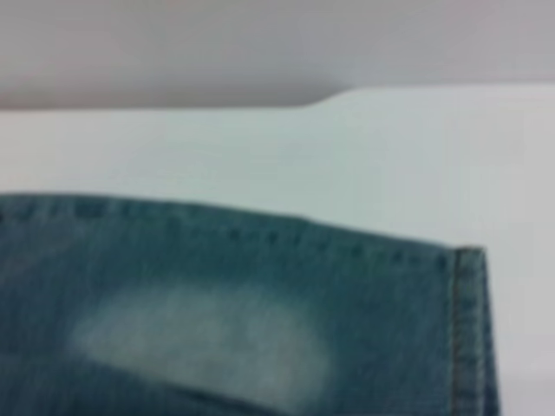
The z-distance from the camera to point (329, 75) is 453 mm.
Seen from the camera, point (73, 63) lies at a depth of 459 mm.
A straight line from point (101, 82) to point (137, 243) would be 184 mm long.
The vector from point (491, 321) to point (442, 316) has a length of 28 mm.
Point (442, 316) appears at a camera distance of 320 mm.
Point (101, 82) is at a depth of 479 mm.
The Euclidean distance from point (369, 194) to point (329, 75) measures 122 mm.
